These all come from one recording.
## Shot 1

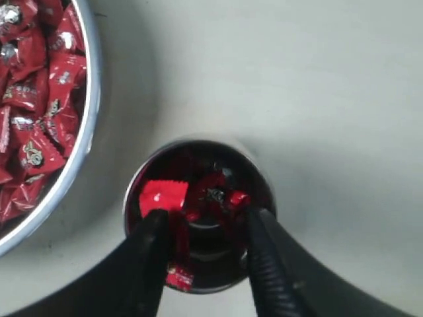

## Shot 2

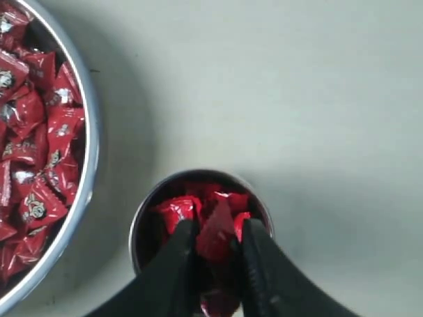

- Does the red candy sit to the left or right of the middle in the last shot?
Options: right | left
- left
